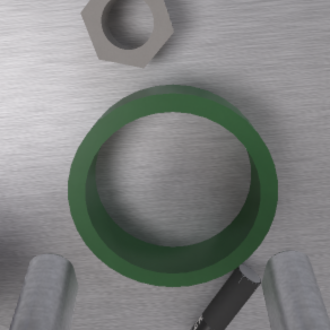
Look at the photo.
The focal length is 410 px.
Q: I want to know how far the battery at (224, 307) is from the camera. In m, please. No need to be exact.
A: I'd say 0.21 meters.
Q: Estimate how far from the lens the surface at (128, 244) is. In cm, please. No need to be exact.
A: 20 centimeters or so.
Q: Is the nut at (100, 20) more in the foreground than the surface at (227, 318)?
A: Yes.
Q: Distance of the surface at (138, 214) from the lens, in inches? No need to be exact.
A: It's roughly 8 inches from the lens.
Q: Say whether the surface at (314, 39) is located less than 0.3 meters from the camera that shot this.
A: Yes.
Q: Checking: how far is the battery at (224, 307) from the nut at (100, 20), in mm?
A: 148 millimeters or so.
